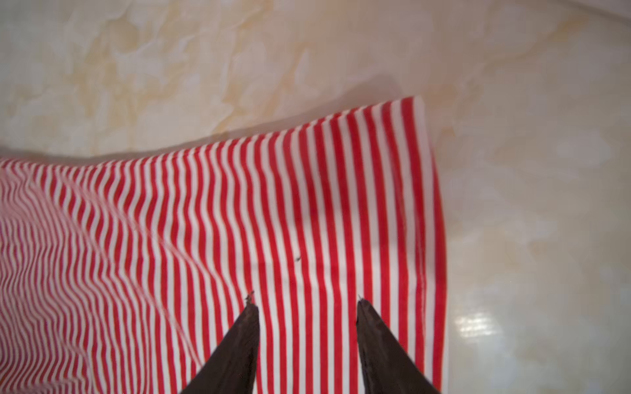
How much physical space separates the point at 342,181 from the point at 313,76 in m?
0.06

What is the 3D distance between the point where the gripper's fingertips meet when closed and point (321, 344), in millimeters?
63

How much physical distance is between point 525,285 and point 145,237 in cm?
24.1

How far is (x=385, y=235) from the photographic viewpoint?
124mm

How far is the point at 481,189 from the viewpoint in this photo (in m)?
0.11

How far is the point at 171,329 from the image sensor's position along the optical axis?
17.1 cm

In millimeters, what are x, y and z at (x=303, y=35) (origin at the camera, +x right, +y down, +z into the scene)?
(-2, -83, 129)

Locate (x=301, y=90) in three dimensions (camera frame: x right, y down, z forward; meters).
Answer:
(-0.003, -0.054, 0.132)

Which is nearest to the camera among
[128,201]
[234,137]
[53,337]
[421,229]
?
[421,229]

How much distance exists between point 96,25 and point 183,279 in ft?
0.64

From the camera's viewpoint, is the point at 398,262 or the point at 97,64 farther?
the point at 97,64

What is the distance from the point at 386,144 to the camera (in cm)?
12.0

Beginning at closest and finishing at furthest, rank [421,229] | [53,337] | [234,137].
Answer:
1. [421,229]
2. [234,137]
3. [53,337]

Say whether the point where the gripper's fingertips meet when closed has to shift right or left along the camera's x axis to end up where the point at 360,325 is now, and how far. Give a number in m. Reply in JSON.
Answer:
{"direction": "right", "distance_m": 0.023}

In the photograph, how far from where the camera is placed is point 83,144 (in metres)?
0.18

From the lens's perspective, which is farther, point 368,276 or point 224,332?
point 224,332

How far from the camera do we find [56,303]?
0.21m

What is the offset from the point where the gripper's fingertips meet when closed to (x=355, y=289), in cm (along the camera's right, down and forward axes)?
(3.0, 0.6, 3.6)

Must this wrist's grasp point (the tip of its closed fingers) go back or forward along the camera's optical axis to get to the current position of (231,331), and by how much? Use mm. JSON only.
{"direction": "back", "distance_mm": 18}

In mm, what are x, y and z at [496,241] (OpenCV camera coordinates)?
(97, 26, 113)

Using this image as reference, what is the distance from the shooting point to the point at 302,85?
0.433ft

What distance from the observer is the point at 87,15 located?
17.0 cm

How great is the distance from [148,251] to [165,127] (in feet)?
0.29

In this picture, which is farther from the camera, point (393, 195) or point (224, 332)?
point (224, 332)

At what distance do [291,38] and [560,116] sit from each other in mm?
140

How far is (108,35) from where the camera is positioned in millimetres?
166

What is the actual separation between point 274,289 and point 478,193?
0.420 ft
